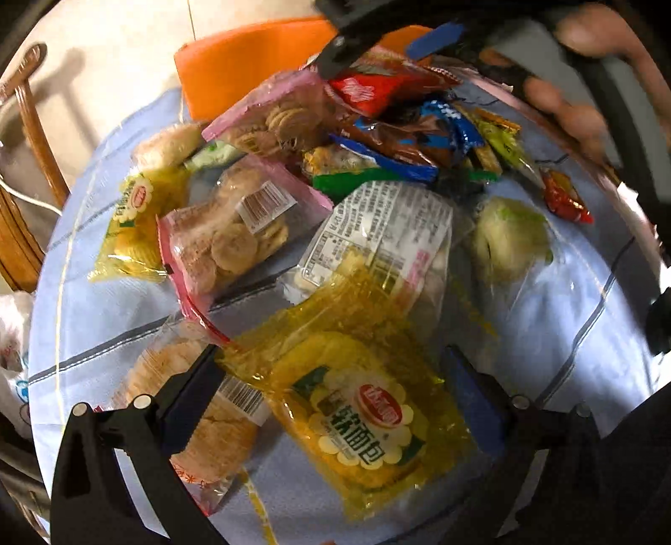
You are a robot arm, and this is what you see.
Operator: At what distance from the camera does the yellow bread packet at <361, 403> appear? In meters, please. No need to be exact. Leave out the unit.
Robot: 0.08
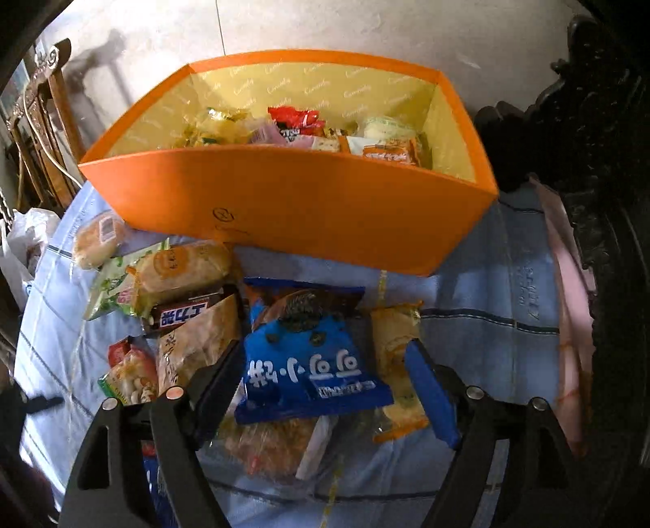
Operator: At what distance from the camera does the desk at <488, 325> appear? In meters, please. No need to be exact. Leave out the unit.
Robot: 0.19
